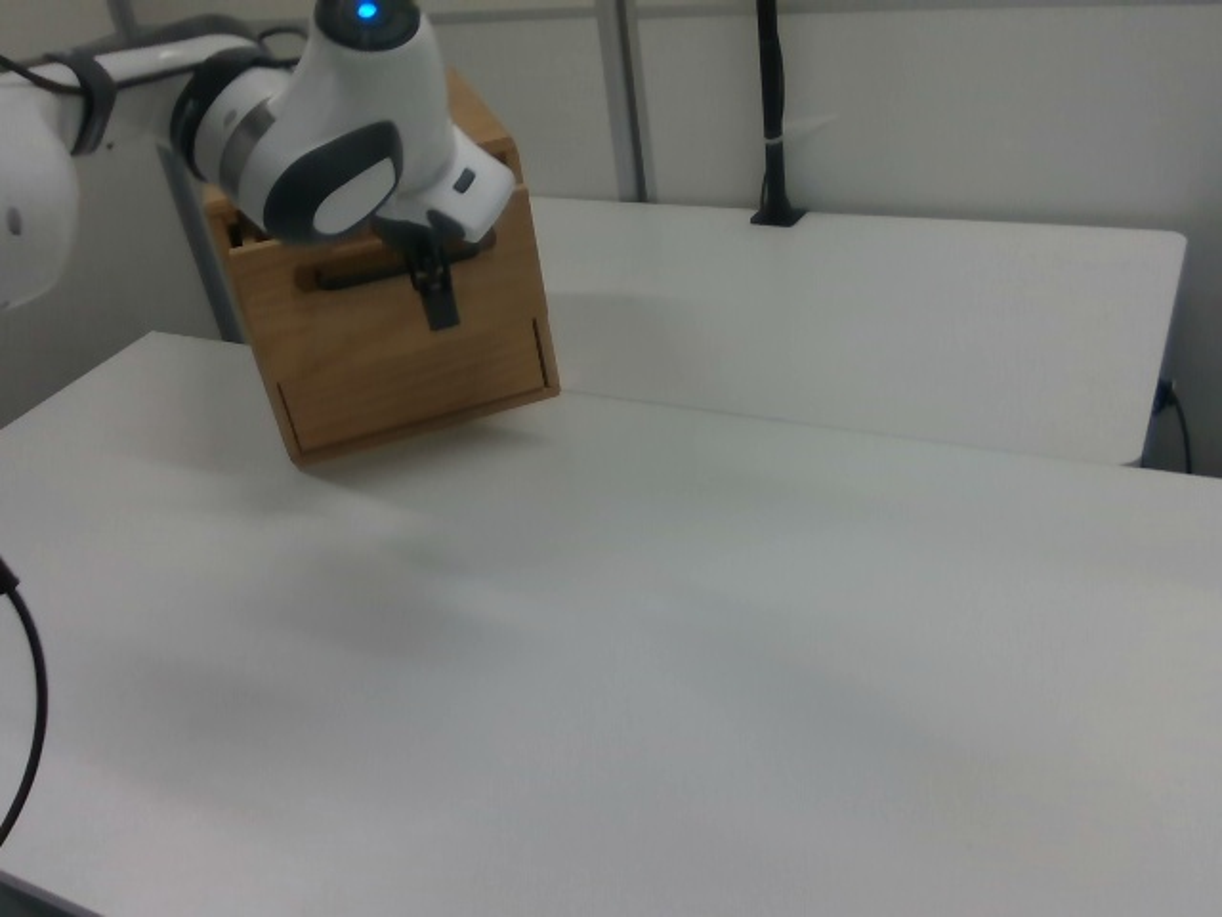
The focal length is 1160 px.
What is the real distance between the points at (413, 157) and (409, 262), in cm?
16.2
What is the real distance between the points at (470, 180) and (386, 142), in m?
0.11
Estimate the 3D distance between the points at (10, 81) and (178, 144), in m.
0.14
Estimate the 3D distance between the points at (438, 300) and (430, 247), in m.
0.05
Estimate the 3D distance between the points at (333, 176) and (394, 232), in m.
0.17
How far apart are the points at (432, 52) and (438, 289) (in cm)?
22.8
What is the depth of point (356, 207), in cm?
81.0
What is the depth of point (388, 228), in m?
0.94
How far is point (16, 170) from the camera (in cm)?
60.3
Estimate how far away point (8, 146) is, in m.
0.61
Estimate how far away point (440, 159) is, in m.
0.87
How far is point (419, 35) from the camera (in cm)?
77.2
